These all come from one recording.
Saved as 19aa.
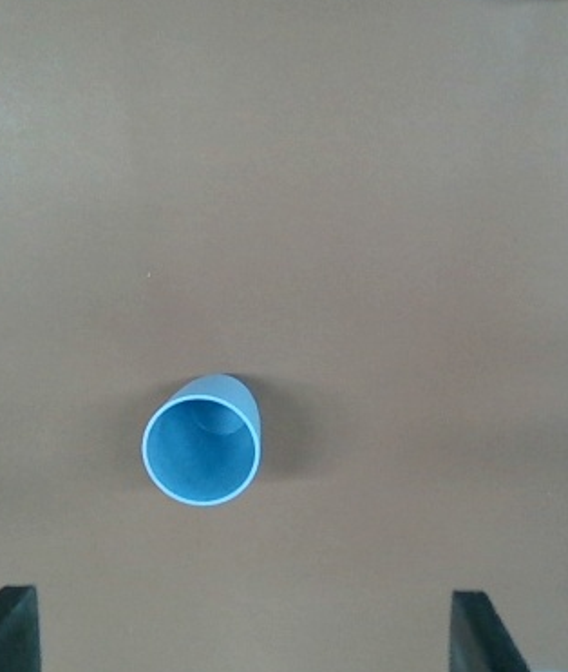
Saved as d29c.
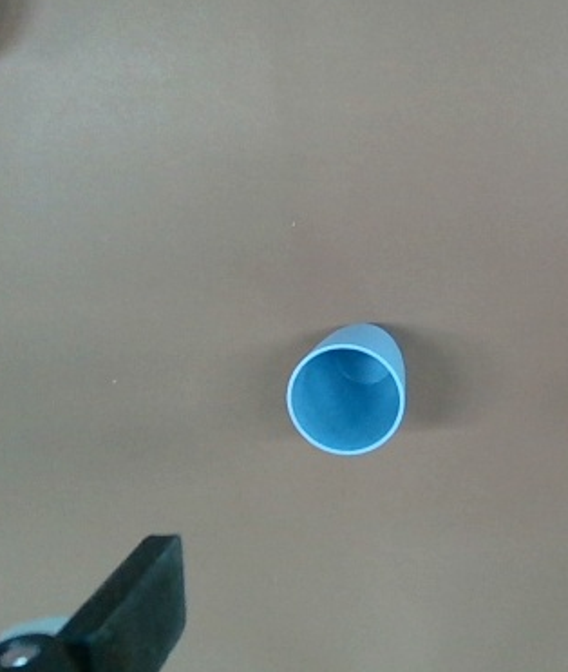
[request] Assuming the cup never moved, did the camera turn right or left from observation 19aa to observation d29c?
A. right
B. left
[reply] B
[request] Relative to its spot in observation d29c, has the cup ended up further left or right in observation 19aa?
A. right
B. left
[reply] B
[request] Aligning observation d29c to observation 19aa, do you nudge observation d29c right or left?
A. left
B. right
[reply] A
